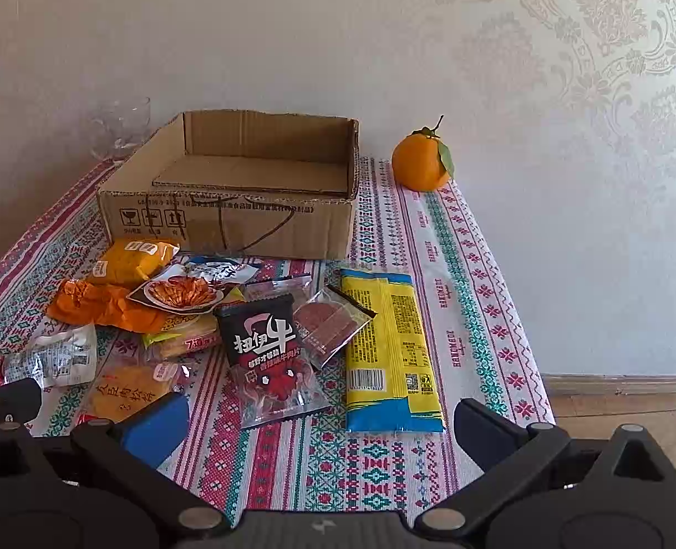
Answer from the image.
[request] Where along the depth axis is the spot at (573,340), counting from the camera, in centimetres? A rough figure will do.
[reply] Approximately 86 centimetres.
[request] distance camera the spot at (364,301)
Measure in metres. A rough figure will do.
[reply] Approximately 0.34 metres.
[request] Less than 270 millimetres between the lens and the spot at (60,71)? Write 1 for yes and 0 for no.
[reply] 0
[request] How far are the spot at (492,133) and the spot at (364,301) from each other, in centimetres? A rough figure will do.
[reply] Approximately 42 centimetres.
